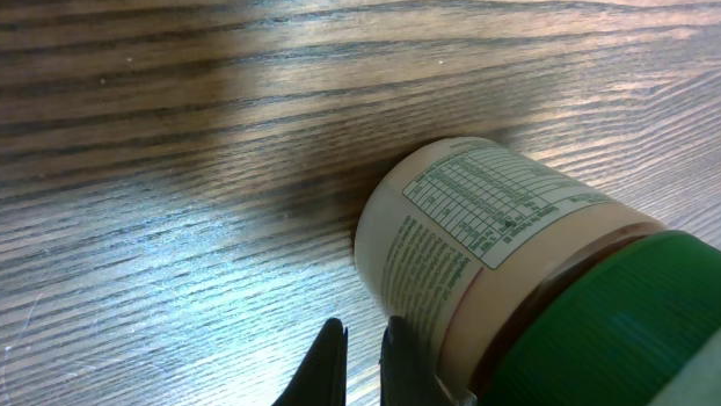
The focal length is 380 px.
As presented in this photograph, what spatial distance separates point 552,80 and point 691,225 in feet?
0.63

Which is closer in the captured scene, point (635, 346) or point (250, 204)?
point (635, 346)

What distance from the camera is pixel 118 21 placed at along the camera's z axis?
0.07 metres

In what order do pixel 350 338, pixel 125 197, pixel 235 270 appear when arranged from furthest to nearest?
pixel 350 338, pixel 235 270, pixel 125 197

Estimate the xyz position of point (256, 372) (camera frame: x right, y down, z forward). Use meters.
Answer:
(-0.037, 0.061, 0.135)

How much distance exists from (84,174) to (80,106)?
0.051ft

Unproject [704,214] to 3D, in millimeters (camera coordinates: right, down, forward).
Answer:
(218, 7, 238)

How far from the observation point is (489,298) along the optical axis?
0.264ft

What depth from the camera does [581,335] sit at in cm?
7.0

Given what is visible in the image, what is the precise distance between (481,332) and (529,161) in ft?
0.17

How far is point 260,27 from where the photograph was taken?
0.08 meters

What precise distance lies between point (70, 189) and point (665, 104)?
0.22m

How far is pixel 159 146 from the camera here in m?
0.09

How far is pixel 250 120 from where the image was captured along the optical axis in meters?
0.09

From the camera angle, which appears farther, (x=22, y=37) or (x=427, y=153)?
(x=427, y=153)

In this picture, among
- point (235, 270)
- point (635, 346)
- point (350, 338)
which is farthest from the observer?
point (350, 338)

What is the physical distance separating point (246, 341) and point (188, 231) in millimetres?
48

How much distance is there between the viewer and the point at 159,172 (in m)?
0.09

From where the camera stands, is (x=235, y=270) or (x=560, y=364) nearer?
(x=560, y=364)

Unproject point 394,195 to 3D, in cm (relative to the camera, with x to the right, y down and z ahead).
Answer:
(1.0, -0.2, 10.9)

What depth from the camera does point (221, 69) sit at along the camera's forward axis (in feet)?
0.28

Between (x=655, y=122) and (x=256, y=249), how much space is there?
17.8 centimetres

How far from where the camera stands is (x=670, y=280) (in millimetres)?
70
